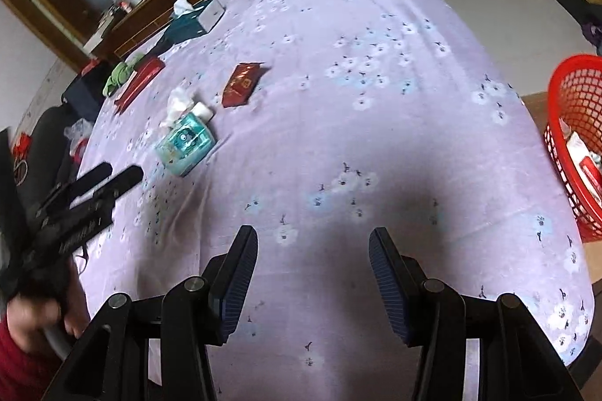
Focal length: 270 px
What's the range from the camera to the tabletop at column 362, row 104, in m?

0.28 m

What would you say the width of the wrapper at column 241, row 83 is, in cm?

4 cm

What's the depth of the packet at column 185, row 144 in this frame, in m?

0.33 m

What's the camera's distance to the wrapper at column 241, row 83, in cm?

35 cm

